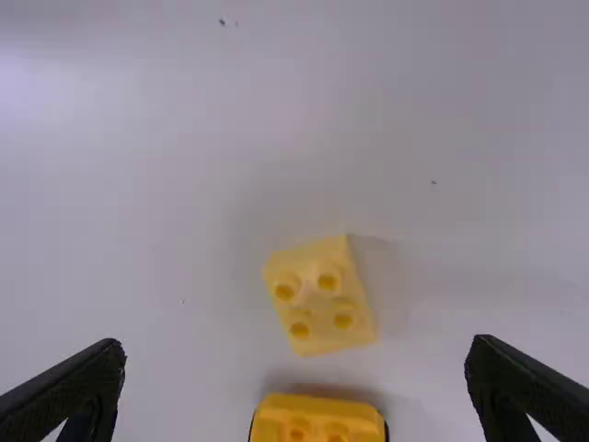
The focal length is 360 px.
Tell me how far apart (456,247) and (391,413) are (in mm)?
87

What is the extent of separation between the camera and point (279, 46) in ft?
0.408

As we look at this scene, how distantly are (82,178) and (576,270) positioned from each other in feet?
0.658

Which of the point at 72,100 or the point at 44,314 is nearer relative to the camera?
the point at 72,100

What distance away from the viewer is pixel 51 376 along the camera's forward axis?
7.1 cm

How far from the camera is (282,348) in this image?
16.5 cm

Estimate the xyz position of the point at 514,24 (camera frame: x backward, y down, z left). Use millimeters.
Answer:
(-111, -63, -68)

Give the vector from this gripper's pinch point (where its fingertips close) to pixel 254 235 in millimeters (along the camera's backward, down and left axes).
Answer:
(-54, -31, 18)

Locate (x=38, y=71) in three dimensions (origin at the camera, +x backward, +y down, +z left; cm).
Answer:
(-14.1, -6.1, 10.2)

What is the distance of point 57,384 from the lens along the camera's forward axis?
7.0cm

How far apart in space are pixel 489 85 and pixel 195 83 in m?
0.102

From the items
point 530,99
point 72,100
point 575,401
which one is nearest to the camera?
point 575,401

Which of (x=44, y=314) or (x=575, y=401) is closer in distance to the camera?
(x=575, y=401)

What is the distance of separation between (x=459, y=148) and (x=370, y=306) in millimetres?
71

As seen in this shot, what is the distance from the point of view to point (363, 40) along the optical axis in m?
0.120

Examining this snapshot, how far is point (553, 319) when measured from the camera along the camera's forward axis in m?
0.140

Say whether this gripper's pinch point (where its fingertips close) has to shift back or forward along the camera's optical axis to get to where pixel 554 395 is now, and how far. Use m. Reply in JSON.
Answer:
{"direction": "back", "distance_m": 0.031}

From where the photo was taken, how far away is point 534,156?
0.123m

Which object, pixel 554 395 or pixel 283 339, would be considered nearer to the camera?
pixel 554 395

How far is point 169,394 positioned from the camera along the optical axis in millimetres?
186

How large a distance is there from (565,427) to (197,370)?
0.155 meters

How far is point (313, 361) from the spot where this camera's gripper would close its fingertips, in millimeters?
75

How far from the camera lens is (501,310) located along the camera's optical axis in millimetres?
142

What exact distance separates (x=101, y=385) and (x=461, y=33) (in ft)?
0.471

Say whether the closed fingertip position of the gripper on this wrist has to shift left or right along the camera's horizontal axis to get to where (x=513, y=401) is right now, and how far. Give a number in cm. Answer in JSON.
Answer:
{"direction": "right", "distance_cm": 4.6}

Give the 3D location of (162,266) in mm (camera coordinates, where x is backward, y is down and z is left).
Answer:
(-162, 18, 60)

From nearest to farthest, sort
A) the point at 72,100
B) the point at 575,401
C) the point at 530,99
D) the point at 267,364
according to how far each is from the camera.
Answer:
the point at 575,401 → the point at 530,99 → the point at 72,100 → the point at 267,364
